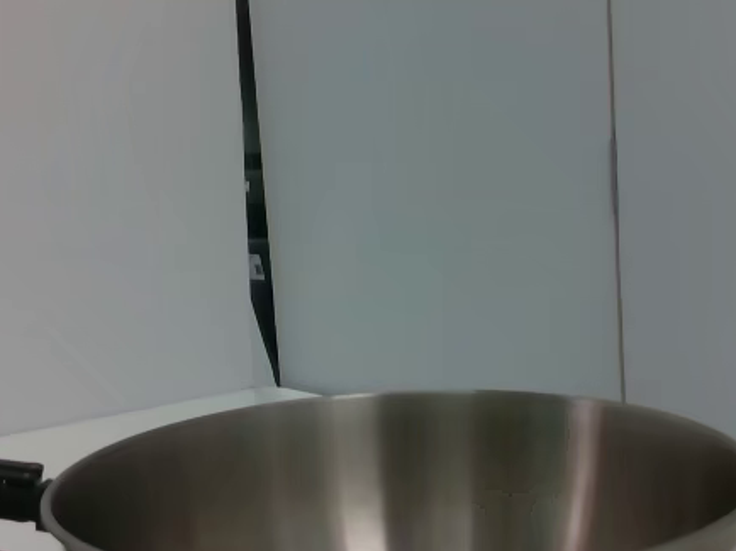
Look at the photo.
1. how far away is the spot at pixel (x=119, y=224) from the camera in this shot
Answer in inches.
35 inches
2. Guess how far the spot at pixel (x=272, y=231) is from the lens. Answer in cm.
98 centimetres
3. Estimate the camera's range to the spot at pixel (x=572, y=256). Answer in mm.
697 millimetres
